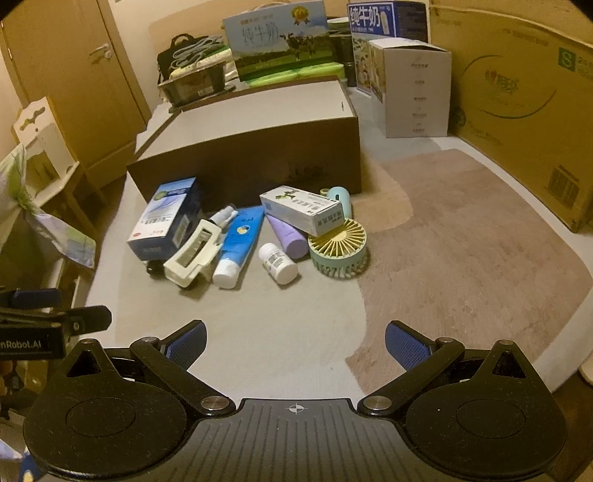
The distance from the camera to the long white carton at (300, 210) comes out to 28.7 centimetres.
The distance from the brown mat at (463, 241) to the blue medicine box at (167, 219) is 36.3 centimetres.
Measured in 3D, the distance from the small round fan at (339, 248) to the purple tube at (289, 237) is 5.9 centimetres.
